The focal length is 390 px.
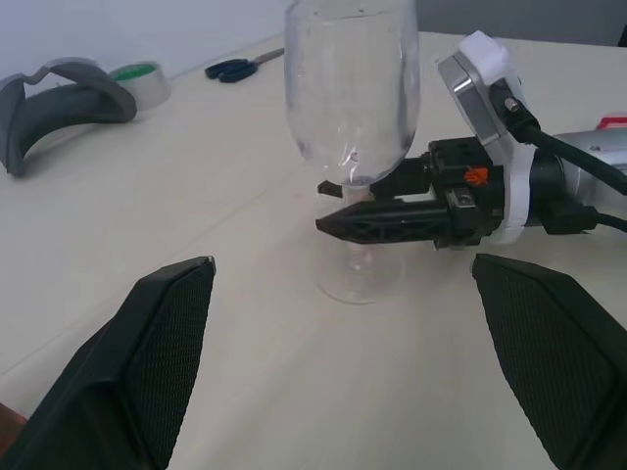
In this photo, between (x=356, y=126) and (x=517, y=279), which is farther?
(x=356, y=126)

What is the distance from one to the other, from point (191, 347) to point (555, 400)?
72 millimetres

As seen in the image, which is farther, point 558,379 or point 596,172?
point 596,172

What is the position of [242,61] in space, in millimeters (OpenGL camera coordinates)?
(-121, 304, -671)

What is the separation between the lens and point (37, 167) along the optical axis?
0.493 metres

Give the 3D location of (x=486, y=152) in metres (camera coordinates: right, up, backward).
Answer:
(0.099, 0.048, -0.219)

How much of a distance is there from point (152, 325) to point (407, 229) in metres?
0.170

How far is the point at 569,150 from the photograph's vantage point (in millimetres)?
165

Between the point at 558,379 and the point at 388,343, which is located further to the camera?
the point at 388,343

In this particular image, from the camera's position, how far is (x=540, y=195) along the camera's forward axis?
0.676ft

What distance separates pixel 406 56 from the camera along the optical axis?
0.567ft

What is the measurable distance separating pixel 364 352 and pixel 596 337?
0.191 meters

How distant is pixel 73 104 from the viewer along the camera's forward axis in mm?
482

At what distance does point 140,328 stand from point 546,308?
0.073 meters

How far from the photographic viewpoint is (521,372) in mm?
80

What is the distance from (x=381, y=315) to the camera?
0.261 meters

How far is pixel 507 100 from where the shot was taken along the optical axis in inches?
6.64

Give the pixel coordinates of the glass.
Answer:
(353, 99)
